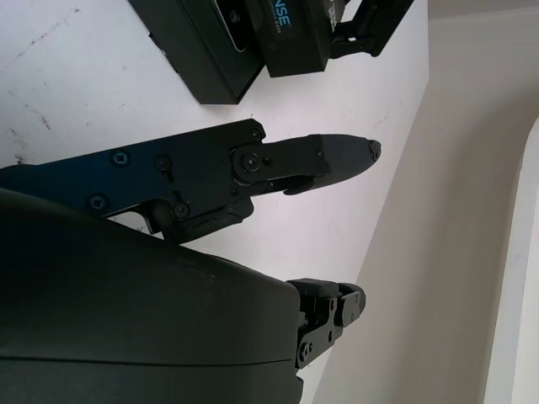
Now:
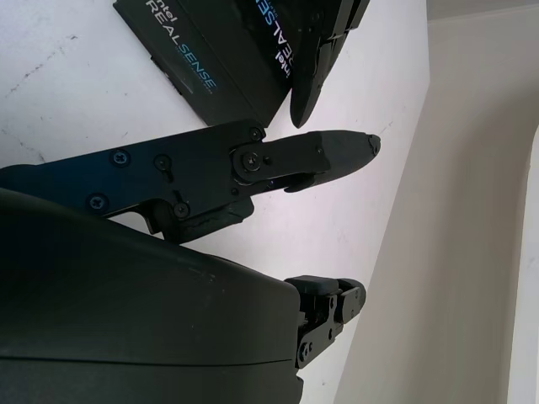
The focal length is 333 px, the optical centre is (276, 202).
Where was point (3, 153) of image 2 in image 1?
[8, 113]
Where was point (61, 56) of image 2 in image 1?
[65, 28]
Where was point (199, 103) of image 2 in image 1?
[194, 83]
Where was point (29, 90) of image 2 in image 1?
[34, 56]
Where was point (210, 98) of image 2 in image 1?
[205, 77]
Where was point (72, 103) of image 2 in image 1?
[74, 73]
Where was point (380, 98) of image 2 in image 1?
[377, 95]
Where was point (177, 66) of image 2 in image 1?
[174, 45]
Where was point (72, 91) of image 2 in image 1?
[74, 61]
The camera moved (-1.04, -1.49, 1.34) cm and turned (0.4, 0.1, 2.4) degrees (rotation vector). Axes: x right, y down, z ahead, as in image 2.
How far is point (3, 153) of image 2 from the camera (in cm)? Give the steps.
In image 1: (8, 113)
Lens distortion: small
With the camera's turn undone = (8, 113) rotated by (-0.4, -0.1, -2.4) degrees = (4, 127)
Shift in y = 127 - 153 = -26 px
Pixels from centre = 127 - 202 = -75 px
Depth = (focal length * move down - pixels from centre * move ahead) / shift = (333 * (-1.49) - (-75) * 1.34) / (-26) = (-496.17 - (-100.5)) / (-26) = -395.67 / (-26) = 15.2 cm
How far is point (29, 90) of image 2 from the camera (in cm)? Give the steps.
In image 1: (34, 56)
Lens distortion: small
With the camera's turn undone = (34, 56) rotated by (-0.4, -0.1, -2.4) degrees = (28, 69)
Shift in y = 69 - 90 = -21 px
Pixels from centre = 69 - 202 = -133 px
Depth = (focal length * move down - pixels from centre * move ahead) / shift = (333 * (-1.49) - (-133) * 1.34) / (-21) = (-496.17 - (-178.22)) / (-21) = -317.95 / (-21) = 15.1 cm
